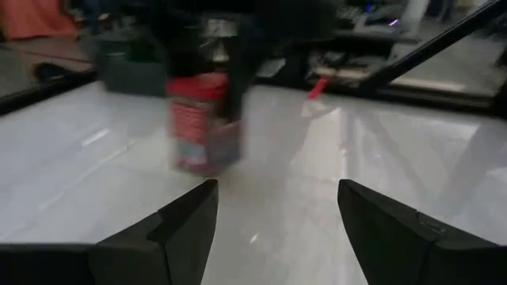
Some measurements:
In the frame, are the jaws right or left of the red lid? Answer in JSON. -> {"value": "right"}
Answer up or down. In the frame, which way is the red spice container @ (208, 138) from the red lid? Answer in JSON. -> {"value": "down"}
If the gripper stays perfectly still, does the red spice container @ (208, 138) have to move to the right to line up with it? Answer in JSON. -> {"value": true}
